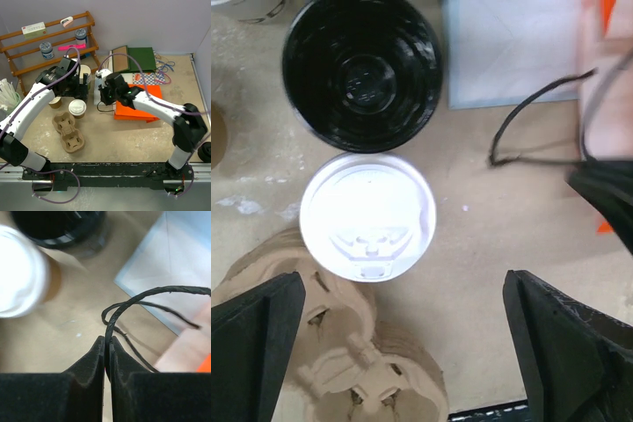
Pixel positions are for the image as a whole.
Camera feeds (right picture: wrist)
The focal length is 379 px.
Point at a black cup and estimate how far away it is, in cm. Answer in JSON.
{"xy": [361, 70], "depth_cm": 28.8}
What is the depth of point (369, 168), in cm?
22.7
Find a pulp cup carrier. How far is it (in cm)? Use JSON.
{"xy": [344, 351], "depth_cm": 28.5}
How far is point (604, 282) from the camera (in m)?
0.397
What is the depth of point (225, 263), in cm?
33.5
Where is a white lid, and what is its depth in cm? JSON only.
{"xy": [366, 216], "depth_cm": 23.5}
